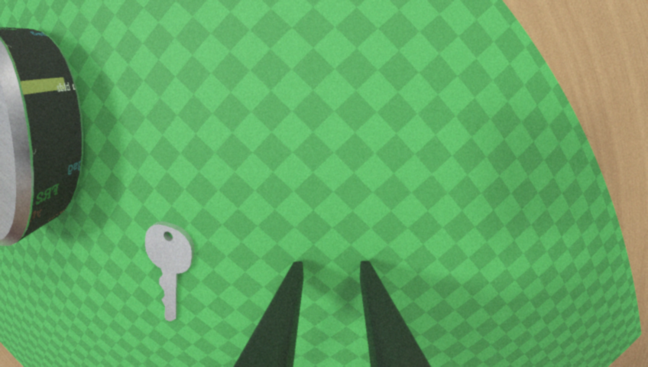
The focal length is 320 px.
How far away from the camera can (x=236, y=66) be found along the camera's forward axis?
89 millimetres

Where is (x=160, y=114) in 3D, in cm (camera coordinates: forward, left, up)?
(9.4, 5.4, 2.3)

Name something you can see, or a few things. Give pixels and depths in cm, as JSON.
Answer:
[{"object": "key", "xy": [170, 259], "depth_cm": 10.8}]

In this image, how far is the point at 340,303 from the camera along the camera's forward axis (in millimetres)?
114

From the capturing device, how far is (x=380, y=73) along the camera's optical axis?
3.50 inches

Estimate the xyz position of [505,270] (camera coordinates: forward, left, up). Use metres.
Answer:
(0.109, -0.072, -0.034)

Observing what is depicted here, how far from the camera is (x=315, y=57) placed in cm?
8.8

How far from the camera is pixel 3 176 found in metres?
0.065

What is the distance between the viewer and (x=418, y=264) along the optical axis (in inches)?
4.26

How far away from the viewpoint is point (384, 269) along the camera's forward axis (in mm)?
109

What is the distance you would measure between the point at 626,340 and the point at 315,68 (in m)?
0.260

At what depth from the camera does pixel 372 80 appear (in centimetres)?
9.0
